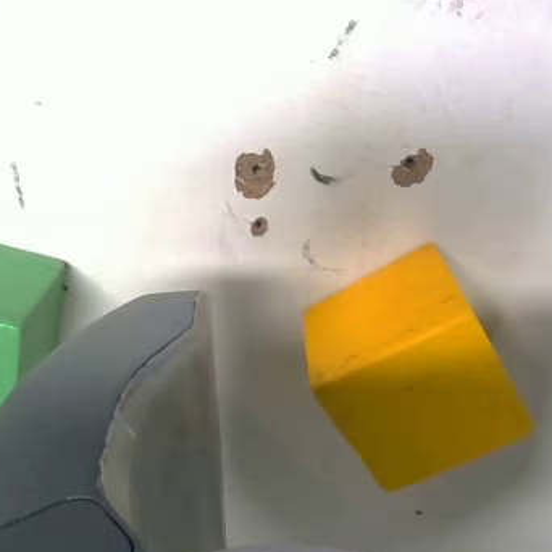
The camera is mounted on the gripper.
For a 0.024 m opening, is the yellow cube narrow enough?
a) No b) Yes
a) No
